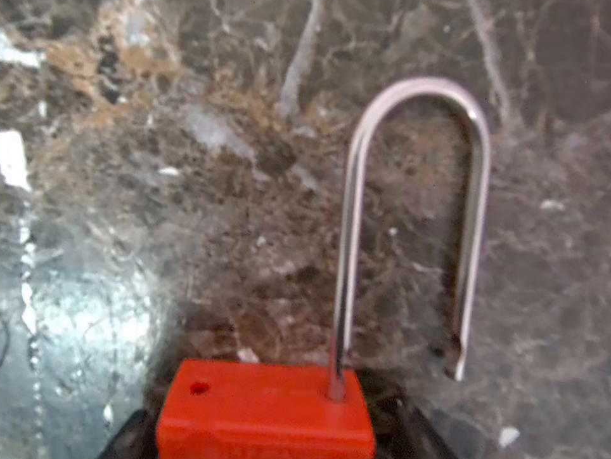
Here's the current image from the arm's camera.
Would the claim 'the steel shackle at (417,87) sits to the left of the red plastic-bodied padlock at (265,433) from the camera's view' be a mistake?
Yes.

Which of the steel shackle at (417,87) or the red plastic-bodied padlock at (265,433) survives longer if the picture is cropped downward from its top?
The red plastic-bodied padlock.

If the arm slides the red plastic-bodied padlock at (265,433) to the right in the image, does that move it toward or away from the steel shackle at (417,87)?
Toward.

If the screen darkens row by row starting at the top, which of the red plastic-bodied padlock at (265,433) or the steel shackle at (417,87) goes dark first?
The steel shackle.

